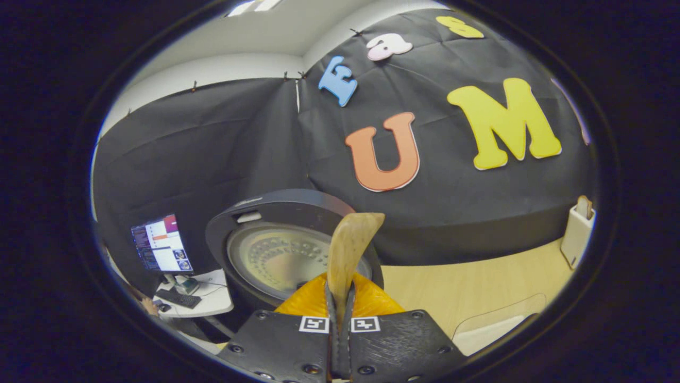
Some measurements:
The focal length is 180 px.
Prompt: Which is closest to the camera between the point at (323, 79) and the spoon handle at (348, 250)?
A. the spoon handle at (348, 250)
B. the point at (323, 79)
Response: A. the spoon handle at (348, 250)

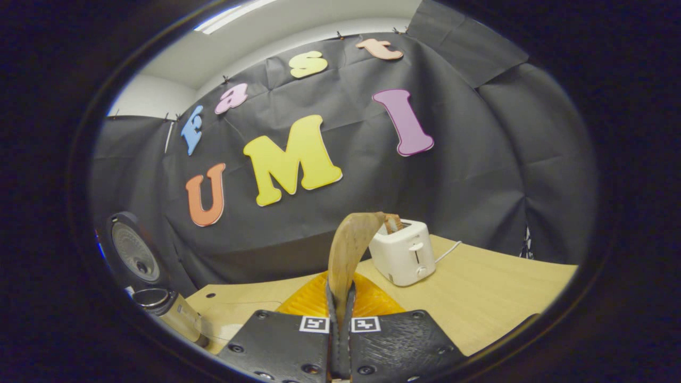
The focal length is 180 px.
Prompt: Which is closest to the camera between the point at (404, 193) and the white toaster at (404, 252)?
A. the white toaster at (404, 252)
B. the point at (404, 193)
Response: A. the white toaster at (404, 252)

